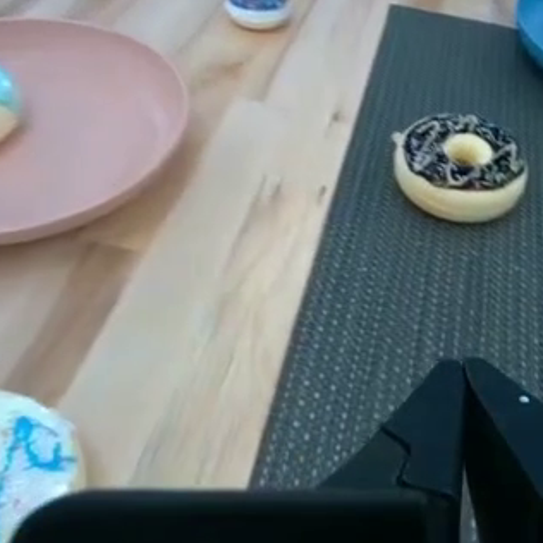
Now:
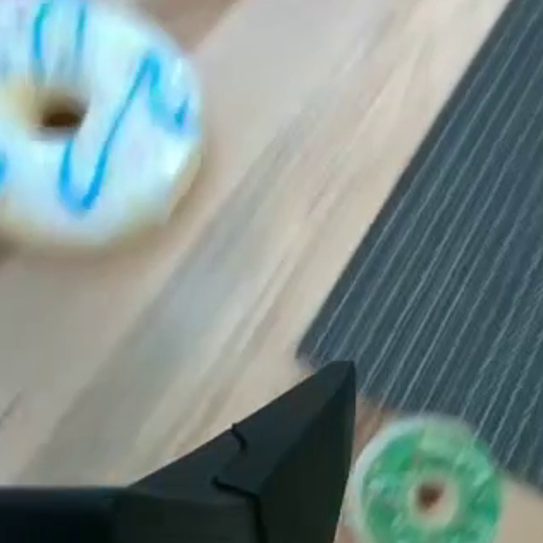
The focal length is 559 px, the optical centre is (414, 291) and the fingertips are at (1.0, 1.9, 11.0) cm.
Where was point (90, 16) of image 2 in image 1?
out of view
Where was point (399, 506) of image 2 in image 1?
out of view
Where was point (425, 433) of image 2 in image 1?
out of view
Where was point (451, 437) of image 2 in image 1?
out of view
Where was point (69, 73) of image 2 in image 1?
out of view
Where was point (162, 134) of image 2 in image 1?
[42, 477]
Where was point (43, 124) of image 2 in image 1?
out of view
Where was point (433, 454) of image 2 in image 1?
out of view
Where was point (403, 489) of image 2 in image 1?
out of view
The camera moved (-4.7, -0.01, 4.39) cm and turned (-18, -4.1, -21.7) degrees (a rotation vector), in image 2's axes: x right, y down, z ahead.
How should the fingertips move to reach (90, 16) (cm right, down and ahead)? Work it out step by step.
In image 1: out of view, so can't triangulate
Depth by eye ≈ 17.2 cm
Right of the camera ≈ -10.1 cm
Down from the camera ≈ -8.6 cm
Offset = (right, down, depth) − fingertips = (-10.1, -8.6, 17.2) − (1.0, 1.9, 11.0) = (-11.1, -10.5, 6.2) cm
Would the fingertips close on that exact spot? no
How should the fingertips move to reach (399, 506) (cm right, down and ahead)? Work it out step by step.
In image 1: out of view, so can't triangulate
Depth by eye ≈ 17.6 cm
Right of the camera = (x − centre x) × depth / focal length = (399 − 414) × 17.6 / 559 = -0.5 cm
Down from the camera = (y − centre y) × depth / focal length = (506 − 291) × 17.6 / 559 = 6.8 cm
Offset = (right, down, depth) − fingertips = (-0.5, 6.8, 17.6) − (1.0, 1.9, 11.0) = (-1.5, 4.9, 6.6) cm
Would the fingertips close on that exact spot? no
